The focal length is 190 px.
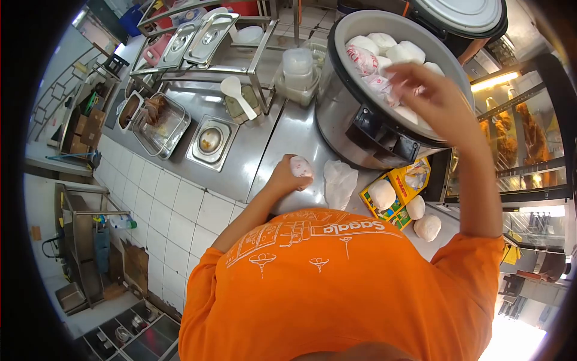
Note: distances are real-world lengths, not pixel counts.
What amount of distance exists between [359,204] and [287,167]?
264 mm

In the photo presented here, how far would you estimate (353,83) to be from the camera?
26.5 cm

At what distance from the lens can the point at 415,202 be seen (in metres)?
0.519

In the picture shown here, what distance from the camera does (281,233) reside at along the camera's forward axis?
0.722ft

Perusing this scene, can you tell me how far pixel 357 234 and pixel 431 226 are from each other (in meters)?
0.461

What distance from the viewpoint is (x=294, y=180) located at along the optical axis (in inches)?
18.84

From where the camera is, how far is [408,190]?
1.746 feet

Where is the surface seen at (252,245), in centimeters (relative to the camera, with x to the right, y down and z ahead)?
(-6.5, 7.9, 20.5)

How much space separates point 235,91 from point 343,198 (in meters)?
0.469

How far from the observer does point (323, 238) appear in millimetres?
210

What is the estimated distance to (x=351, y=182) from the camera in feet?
1.779

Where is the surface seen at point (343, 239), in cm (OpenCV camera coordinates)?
(4.3, 7.0, 20.5)

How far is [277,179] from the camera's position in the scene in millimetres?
461

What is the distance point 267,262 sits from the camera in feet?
0.604

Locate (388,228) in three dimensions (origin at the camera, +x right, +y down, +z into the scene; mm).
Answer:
(104, 63, 212)
